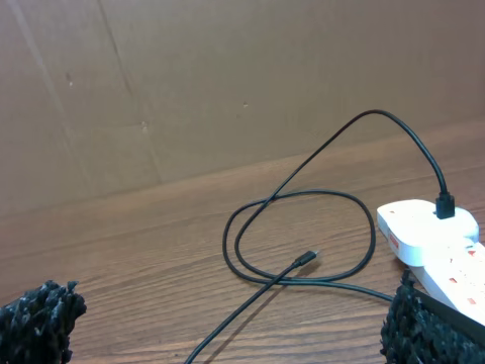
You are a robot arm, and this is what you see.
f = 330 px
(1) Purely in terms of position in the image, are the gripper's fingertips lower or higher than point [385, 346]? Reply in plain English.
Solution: In the image, the gripper's fingertips appear higher than point [385, 346].
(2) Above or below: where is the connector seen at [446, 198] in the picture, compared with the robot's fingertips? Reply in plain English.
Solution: The connector seen at [446, 198] appears above the robot's fingertips in the picture.
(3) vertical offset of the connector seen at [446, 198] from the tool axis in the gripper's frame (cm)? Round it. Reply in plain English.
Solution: Shift 6cm down.
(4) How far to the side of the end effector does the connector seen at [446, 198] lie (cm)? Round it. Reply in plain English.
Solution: Looks like 18cm right.
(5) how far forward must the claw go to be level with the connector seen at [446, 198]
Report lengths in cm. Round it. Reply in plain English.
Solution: 18cm more.
